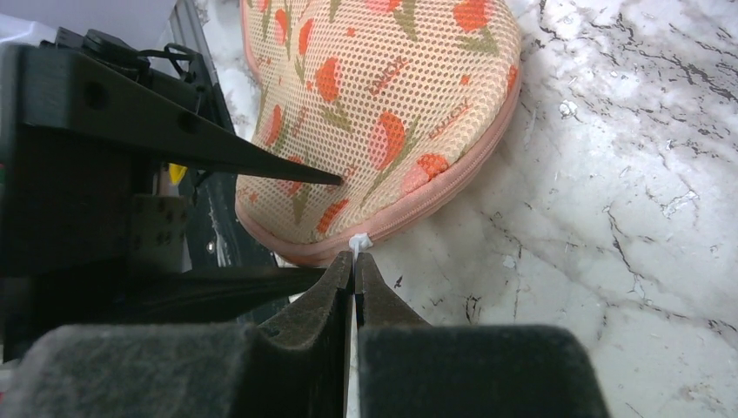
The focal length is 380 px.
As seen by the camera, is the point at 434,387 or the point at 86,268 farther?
the point at 86,268

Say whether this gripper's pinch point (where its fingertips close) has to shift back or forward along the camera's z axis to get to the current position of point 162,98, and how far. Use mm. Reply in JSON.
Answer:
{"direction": "back", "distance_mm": 27}

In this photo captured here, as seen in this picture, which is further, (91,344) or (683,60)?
(683,60)

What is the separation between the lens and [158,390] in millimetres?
30

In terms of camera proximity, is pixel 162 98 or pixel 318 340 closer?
pixel 318 340

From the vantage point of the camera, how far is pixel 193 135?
13.3 centimetres

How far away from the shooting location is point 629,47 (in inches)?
6.08

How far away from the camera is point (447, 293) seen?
7.57 inches

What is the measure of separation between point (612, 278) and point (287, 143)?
0.173 metres

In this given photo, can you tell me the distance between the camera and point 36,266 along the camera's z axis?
0.334 ft

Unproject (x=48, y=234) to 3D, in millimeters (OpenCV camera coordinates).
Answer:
(-91, 6, 105)

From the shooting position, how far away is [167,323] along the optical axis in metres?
0.132

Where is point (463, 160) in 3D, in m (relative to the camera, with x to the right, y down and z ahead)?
(0.036, -0.020, 0.149)

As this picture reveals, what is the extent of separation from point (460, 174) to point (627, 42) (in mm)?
91

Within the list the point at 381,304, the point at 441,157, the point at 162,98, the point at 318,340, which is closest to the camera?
the point at 318,340

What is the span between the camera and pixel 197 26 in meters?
0.529

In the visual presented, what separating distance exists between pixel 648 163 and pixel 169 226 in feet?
0.666

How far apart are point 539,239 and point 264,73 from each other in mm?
192

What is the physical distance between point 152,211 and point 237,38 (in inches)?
13.45

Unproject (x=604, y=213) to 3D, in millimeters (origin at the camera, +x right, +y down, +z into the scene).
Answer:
(94, 1, 151)

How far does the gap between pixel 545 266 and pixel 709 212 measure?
0.193 ft

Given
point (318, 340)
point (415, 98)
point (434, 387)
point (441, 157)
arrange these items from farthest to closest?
point (415, 98), point (441, 157), point (318, 340), point (434, 387)

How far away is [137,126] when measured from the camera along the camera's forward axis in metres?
0.115

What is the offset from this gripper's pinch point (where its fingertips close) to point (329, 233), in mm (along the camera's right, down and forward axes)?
(-13, -8, 24)

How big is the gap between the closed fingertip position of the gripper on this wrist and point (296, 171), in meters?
0.049

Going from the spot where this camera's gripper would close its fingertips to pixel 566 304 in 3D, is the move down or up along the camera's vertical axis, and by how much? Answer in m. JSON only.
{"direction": "down", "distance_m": 0.020}

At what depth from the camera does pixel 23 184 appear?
0.317 ft
